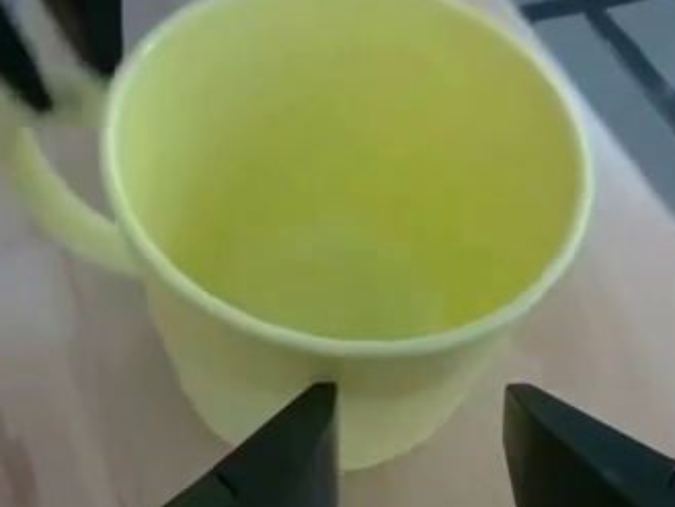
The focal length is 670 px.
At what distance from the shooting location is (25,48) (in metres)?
0.113

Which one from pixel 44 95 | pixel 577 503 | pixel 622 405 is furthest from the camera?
pixel 622 405

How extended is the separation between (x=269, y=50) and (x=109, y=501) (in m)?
0.239

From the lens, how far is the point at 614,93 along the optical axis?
175.7 centimetres

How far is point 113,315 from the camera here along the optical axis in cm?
35.4

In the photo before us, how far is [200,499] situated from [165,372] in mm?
285

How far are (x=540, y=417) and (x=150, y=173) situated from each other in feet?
0.297

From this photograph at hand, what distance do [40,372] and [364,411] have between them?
263 millimetres

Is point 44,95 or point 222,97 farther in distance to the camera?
point 222,97

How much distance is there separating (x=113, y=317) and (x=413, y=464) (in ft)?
0.732

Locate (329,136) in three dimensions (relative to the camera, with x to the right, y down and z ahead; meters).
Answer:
(-0.002, -0.028, 0.164)

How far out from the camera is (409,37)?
0.472 feet

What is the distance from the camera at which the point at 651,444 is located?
187 mm

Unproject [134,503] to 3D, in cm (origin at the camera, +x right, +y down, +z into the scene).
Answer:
(-9.3, 11.5, 30.4)

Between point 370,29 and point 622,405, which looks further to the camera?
point 622,405

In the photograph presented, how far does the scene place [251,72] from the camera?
0.149 meters

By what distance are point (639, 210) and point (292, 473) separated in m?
0.202

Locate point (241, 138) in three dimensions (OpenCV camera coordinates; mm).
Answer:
(-22, -27, 160)

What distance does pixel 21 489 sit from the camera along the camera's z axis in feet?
0.996

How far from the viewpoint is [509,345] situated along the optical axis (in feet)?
0.659

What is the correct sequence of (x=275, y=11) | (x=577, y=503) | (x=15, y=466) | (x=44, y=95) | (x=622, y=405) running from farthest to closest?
(x=15, y=466) → (x=622, y=405) → (x=275, y=11) → (x=44, y=95) → (x=577, y=503)

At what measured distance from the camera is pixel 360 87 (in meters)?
0.155
